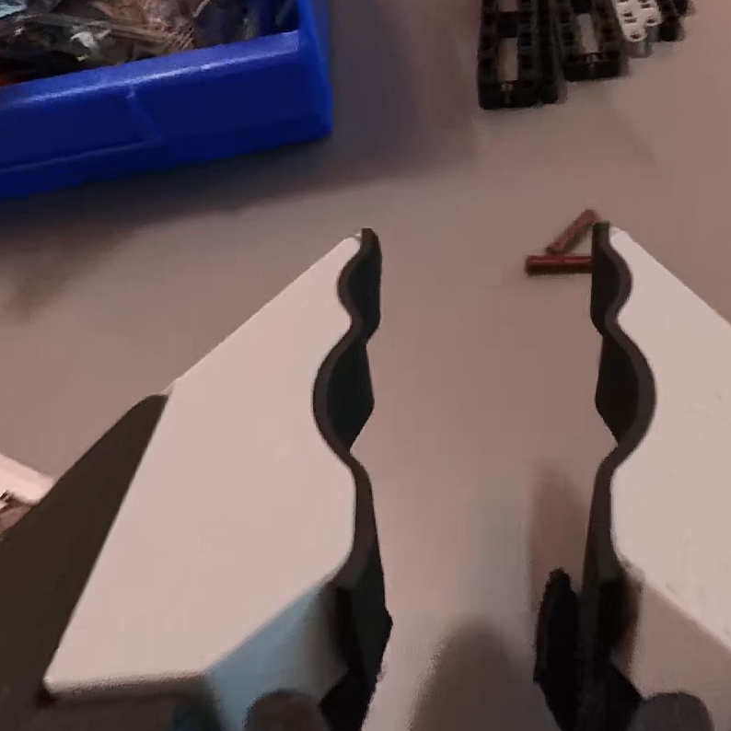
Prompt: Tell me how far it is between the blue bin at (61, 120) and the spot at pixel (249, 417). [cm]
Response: 21.4cm

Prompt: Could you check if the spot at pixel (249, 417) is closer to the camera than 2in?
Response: no

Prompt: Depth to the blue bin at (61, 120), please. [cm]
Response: 26.6cm

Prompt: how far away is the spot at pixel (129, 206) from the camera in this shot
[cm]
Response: 30.2cm

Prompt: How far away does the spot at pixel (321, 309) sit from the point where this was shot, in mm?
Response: 111mm

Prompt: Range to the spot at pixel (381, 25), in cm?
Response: 33.4cm

